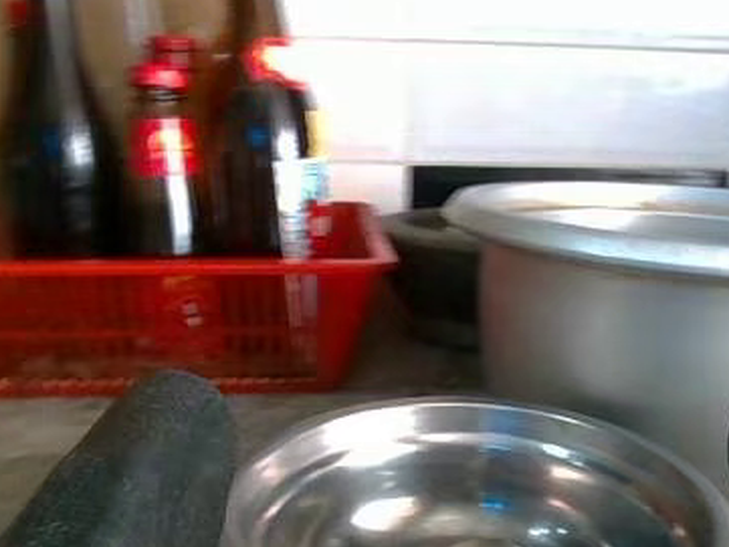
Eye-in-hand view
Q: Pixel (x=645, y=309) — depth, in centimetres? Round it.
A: 30 cm
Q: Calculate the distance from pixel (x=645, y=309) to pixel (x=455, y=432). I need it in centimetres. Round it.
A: 9 cm
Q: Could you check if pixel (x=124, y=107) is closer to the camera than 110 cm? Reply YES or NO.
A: YES
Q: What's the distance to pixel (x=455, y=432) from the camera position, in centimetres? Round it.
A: 31 cm
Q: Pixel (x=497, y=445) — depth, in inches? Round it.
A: 12 in
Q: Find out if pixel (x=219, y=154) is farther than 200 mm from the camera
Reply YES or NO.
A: YES
